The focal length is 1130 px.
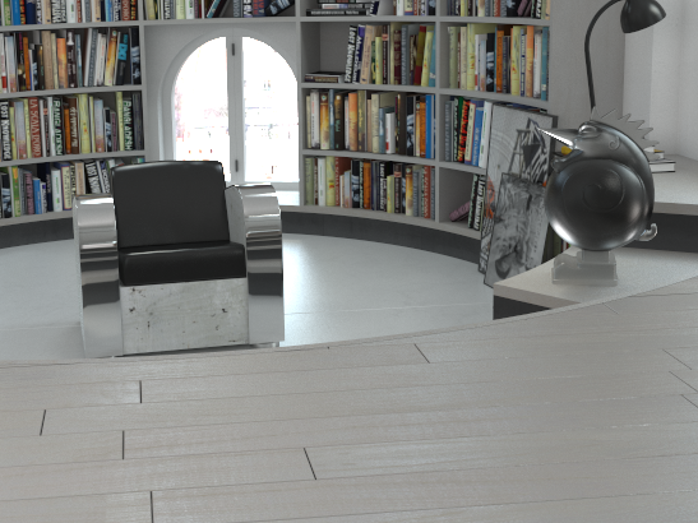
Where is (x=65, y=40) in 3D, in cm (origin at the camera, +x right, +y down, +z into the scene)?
(-165, -130, 644)

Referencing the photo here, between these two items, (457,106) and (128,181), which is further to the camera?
(457,106)

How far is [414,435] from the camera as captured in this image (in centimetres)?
208

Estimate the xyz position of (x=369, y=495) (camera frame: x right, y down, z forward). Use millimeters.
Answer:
(30, 373, 1846)

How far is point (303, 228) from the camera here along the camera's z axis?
673cm

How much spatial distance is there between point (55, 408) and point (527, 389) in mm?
933

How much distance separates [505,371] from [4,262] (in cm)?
434

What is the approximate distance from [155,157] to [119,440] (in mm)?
5152

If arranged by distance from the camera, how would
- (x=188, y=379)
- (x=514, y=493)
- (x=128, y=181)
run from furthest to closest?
(x=128, y=181) > (x=188, y=379) > (x=514, y=493)

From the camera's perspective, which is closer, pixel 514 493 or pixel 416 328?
pixel 514 493

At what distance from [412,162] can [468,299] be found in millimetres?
1140

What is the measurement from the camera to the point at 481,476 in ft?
6.30

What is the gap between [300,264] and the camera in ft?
19.8

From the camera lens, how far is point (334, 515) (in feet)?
5.83

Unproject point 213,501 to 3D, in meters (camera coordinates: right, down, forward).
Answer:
(-0.22, 0.38, 1.81)

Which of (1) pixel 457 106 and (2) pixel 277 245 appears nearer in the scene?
(2) pixel 277 245

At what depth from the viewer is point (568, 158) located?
3.65m

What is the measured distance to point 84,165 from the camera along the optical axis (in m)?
6.66

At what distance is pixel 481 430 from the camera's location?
6.92 ft

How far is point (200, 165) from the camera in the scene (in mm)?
5016

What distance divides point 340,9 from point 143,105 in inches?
51.2

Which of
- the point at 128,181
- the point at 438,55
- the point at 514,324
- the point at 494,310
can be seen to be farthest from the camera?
the point at 438,55

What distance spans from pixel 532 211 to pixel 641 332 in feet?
8.70
